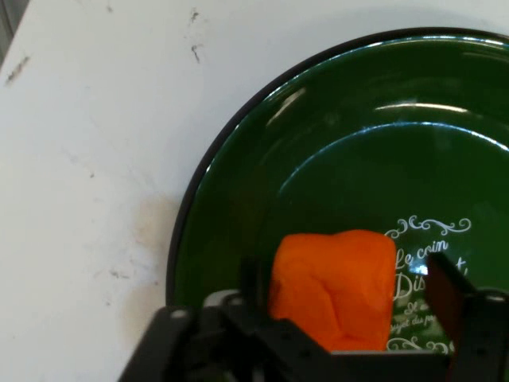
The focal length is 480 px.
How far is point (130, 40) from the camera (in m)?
0.258
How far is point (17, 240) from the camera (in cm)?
25.2
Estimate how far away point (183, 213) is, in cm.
21.4
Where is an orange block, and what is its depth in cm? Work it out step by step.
Position in the image: (332, 280)
Endpoints: (270, 284), (392, 294)
Size in the image = sqrt((392 - 270)**2 + (294 - 284)**2) = 122 px
Actual size ~ 4.6 cm
Distance from the camera = focal length * actual size / size in the image = 480 * 4.6 / 122 = 18.1 cm
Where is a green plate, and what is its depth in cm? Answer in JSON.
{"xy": [380, 135], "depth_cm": 23.0}
